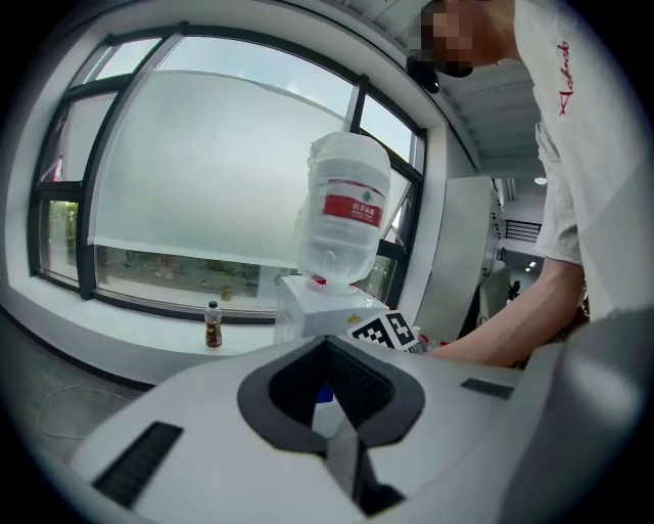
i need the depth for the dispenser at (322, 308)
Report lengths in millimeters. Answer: 362 millimeters.
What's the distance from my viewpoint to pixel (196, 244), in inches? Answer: 29.8 inches.
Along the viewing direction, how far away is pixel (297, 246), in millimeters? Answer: 446 millimeters.
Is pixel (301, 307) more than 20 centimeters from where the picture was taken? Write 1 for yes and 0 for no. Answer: 1
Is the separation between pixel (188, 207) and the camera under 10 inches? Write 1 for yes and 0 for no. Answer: 0
